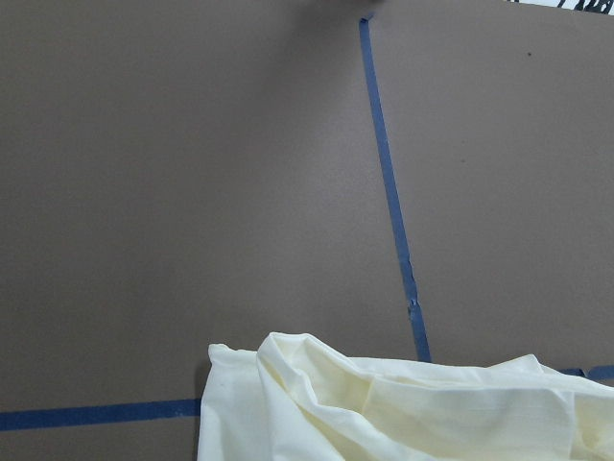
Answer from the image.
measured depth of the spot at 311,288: 320 millimetres
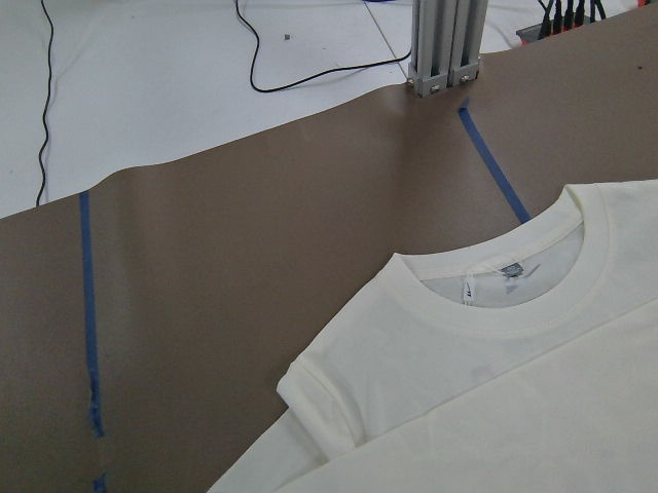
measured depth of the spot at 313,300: 411 millimetres
